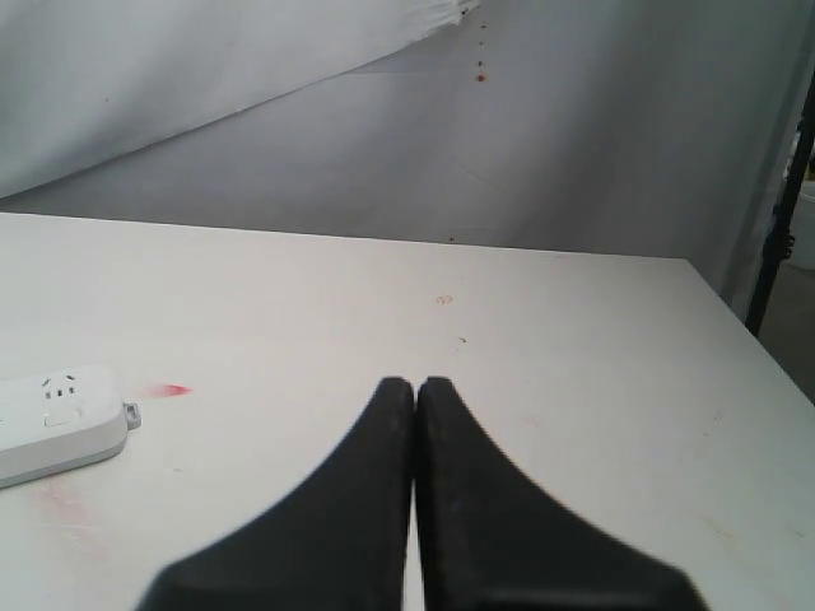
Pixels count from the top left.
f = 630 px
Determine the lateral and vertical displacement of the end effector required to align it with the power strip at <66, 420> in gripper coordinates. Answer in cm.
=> 19.1 cm to the left, 12.6 cm down
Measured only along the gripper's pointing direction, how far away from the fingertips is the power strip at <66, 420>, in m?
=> 0.208 m
